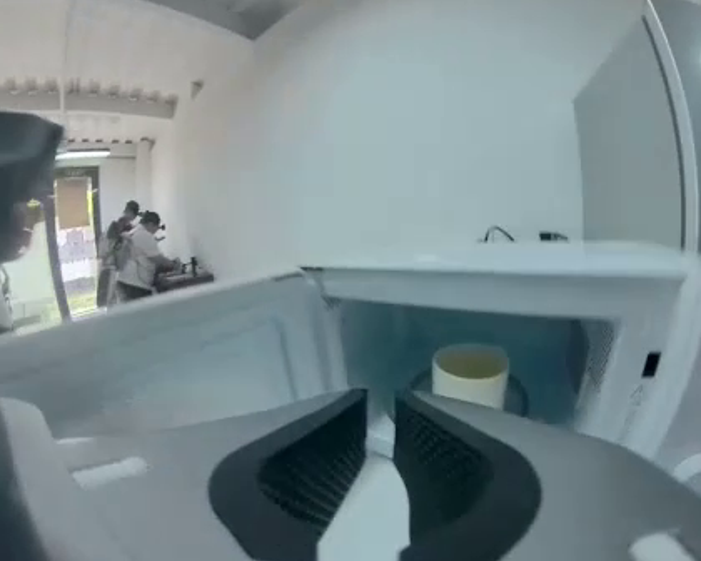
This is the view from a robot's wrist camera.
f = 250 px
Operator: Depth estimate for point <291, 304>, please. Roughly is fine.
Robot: 265 millimetres
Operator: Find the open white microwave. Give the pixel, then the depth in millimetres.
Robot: <521, 286>, 165 millimetres
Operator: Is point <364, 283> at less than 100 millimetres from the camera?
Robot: no
